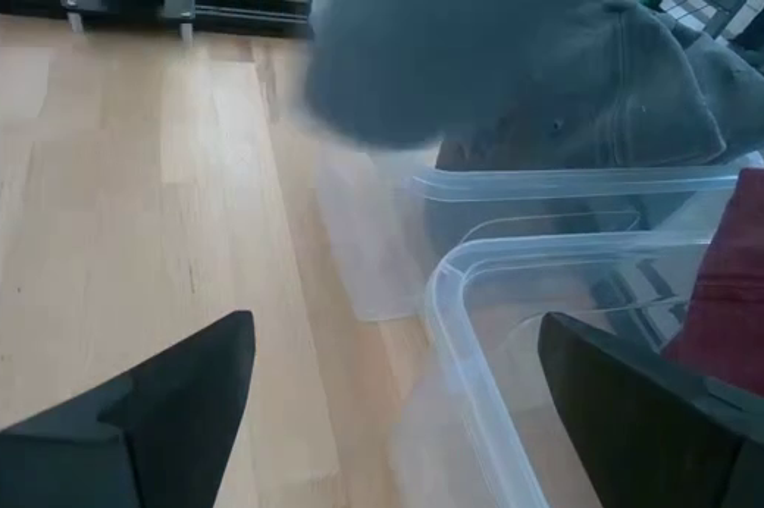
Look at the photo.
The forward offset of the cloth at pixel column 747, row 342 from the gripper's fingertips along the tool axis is 3.1 inches.
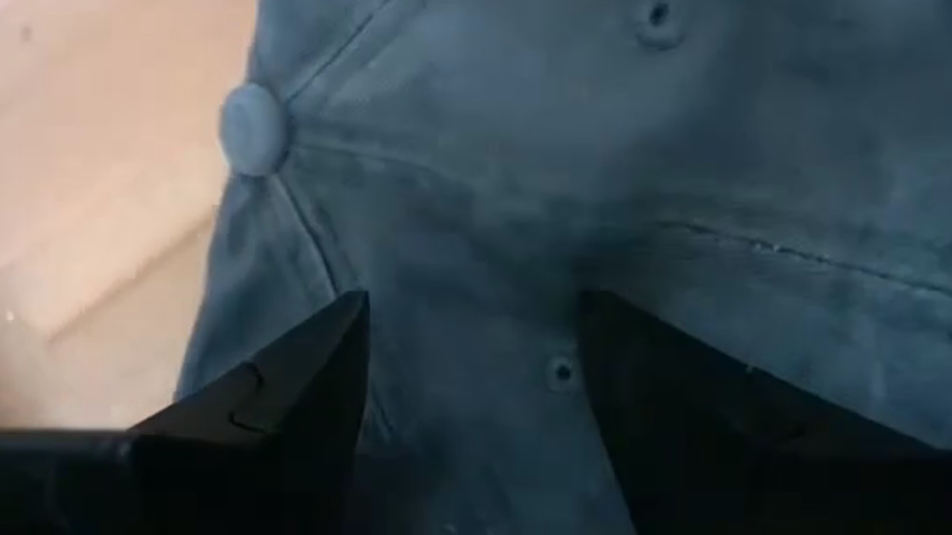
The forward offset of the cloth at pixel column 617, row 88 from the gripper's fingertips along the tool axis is 0.3 inches.
